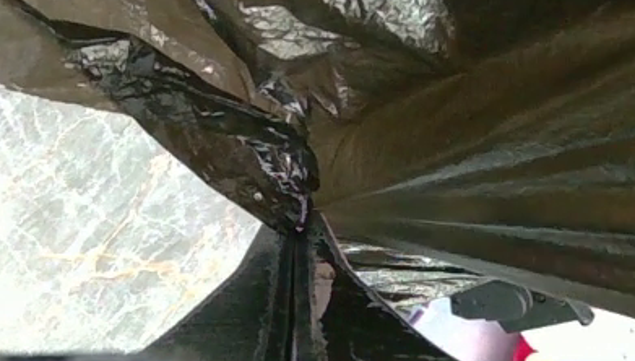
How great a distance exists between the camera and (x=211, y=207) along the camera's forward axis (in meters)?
0.38

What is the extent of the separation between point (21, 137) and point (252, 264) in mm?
198

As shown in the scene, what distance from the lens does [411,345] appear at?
82 millimetres

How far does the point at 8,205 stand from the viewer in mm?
279

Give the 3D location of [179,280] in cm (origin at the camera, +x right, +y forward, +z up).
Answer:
(-7.2, 36.8, -5.2)

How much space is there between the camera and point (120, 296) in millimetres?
339

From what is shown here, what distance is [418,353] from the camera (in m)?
0.08

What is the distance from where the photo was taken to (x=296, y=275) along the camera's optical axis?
10.9 cm

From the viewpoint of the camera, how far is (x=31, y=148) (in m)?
0.28

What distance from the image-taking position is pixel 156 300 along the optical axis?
1.175ft

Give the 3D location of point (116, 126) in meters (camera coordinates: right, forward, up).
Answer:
(-0.091, 0.312, 0.025)

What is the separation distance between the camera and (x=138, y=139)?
325 millimetres

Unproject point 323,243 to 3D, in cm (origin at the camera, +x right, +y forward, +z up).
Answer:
(0.1, 12.4, -1.1)
